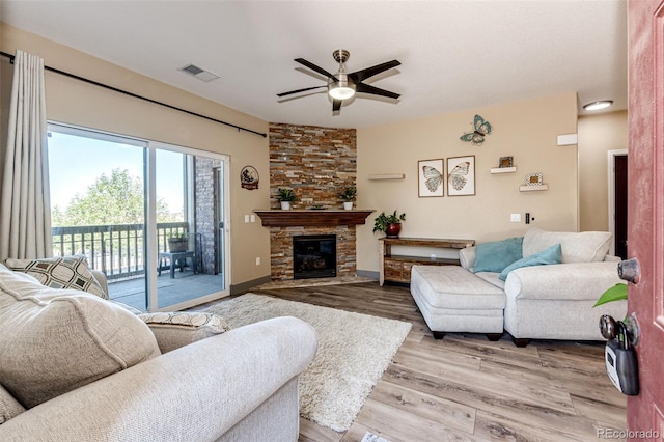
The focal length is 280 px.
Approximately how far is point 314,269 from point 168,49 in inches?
144

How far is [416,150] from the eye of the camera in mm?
4523

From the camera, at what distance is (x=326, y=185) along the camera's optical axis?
4.97m

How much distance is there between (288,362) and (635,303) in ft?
3.34

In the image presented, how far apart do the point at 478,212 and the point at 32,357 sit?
4.54m

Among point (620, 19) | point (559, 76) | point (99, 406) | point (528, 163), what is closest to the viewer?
point (99, 406)

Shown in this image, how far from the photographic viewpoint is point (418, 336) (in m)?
2.59

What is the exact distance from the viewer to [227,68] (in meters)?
2.94

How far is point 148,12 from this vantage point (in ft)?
6.89

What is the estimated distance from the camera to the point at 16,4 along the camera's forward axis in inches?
79.4

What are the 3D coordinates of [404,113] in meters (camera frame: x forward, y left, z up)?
(4.27, -1.11, 1.66)

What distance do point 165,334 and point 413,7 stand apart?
2.55 meters

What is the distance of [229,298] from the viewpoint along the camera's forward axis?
12.8ft

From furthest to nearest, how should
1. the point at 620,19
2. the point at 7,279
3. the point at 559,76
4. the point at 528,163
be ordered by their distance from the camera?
1. the point at 528,163
2. the point at 559,76
3. the point at 620,19
4. the point at 7,279

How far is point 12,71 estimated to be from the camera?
2.21 m

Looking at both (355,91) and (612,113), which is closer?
(355,91)

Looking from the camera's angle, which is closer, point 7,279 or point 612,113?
point 7,279

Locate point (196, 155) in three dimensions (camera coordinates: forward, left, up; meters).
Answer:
(3.66, 1.79, 0.87)

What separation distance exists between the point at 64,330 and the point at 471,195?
4.48 meters

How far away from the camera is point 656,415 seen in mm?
584

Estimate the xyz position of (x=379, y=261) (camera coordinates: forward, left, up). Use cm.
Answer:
(459, -78, -68)

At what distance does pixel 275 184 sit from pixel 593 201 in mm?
5006

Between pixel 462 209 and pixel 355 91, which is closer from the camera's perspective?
pixel 355 91
